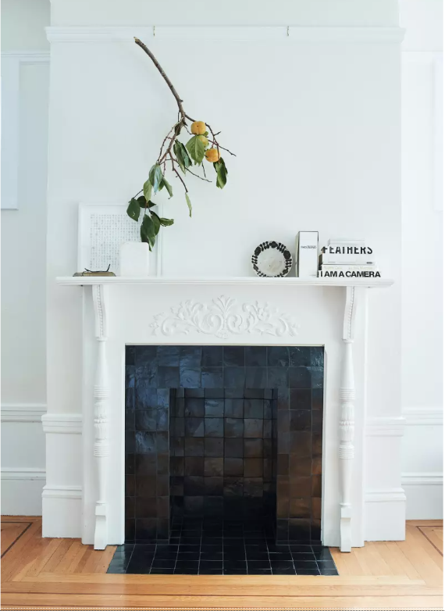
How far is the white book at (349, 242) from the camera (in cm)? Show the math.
Edges: (327, 241), (365, 242)
Physical span ≈ 17.4 cm
Span in pixels = sqrt((365 - 327)^2 + (242 - 241)^2) = 38 px
Focal length ≈ 500 px
Distance = focal length * physical span / span in pixels = 500 * 17.4 / 38 = 228.9 cm
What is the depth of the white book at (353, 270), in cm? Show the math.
Edges: (318, 271), (379, 271)
Physical span ≈ 27.9 cm
Span in pixels = 379 - 318 = 61 px
Distance = focal length * physical span / span in pixels = 500 * 27.9 / 61 = 228.7 cm
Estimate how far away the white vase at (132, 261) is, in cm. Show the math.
Edges: (134, 241), (134, 277)
Physical span ≈ 16.4 cm
Span in pixels = 277 - 241 = 36 px
Distance = focal length * physical span / span in pixels = 500 * 16.4 / 36 = 227.8 cm
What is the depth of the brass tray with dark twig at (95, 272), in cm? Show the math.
Edges: (72, 275), (116, 275)
Physical span ≈ 19.8 cm
Span in pixels = 116 - 72 = 44 px
Distance = focal length * physical span / span in pixels = 500 * 19.8 / 44 = 225.0 cm
